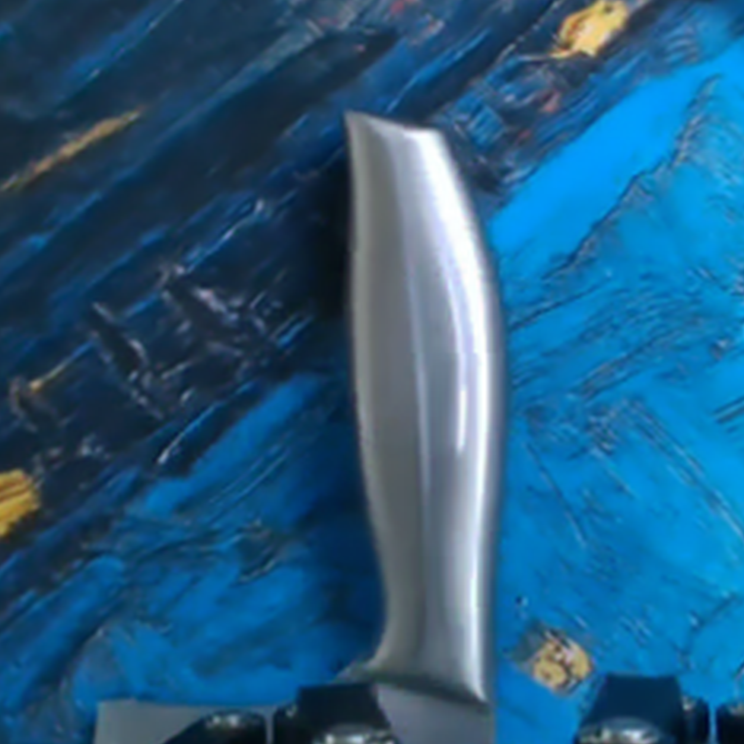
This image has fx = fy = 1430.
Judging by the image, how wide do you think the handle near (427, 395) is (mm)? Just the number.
30
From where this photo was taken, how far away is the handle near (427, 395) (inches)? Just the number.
11.2
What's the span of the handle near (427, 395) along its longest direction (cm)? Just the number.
11.1
